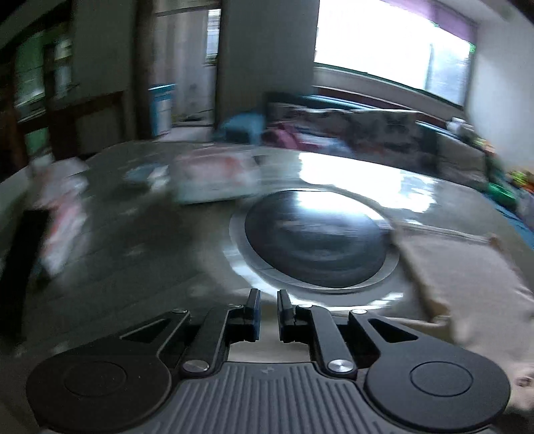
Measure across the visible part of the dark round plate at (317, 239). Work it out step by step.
Actual size ~ 20.3 cm
Edges: (246, 215), (384, 257)
Size in the image = sqrt((384 - 246)**2 + (257 - 215)**2) = 144 px
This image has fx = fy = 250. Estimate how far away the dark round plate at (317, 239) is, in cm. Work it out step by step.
Distance = focal length * actual size / size in the image = 250 * 20.3 / 144 = 35.2 cm
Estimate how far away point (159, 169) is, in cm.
43.1
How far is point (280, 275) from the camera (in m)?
0.268
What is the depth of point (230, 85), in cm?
171.9
